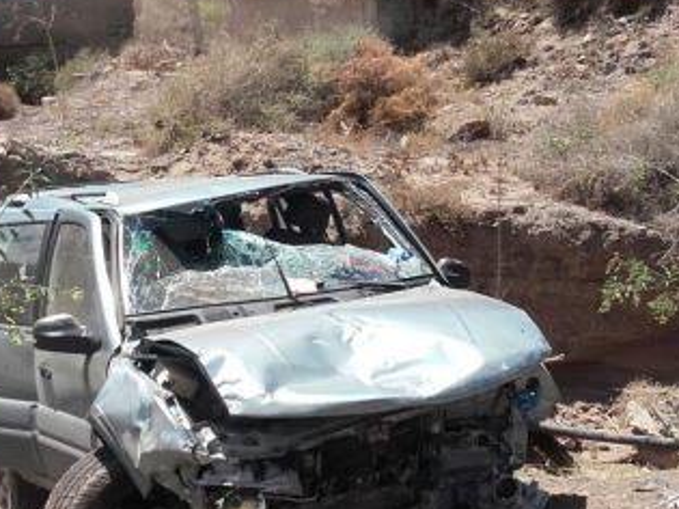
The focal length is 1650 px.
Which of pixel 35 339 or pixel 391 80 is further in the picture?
pixel 391 80

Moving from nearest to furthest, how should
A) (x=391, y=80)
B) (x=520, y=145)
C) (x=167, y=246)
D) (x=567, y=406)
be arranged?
(x=167, y=246) < (x=567, y=406) < (x=520, y=145) < (x=391, y=80)

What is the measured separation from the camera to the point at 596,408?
11187mm

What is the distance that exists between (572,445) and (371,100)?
722 cm

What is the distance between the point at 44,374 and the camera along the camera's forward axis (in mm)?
6854

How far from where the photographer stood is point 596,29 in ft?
57.6

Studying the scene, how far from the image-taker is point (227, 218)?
7373 mm

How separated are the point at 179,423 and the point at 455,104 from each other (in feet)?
35.4

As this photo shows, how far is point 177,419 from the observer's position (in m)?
5.83

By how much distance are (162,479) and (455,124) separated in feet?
32.0

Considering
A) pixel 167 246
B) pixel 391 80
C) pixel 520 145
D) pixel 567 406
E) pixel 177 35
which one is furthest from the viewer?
pixel 177 35

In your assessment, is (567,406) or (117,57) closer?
(567,406)

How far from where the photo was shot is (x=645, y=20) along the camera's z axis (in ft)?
56.4

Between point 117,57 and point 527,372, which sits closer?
point 527,372

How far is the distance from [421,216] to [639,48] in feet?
18.6

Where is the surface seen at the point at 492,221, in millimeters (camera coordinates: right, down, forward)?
(1056, -232, 11687)

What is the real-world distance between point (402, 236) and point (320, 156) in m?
6.06

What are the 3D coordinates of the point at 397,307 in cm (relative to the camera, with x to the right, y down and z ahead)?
(22, 21, 652)

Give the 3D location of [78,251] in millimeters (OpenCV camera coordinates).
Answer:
(-1106, -14, 6968)

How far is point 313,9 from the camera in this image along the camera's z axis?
847 inches

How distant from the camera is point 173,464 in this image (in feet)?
19.1

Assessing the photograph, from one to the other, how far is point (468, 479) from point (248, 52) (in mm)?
11210

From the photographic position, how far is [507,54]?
17679 millimetres
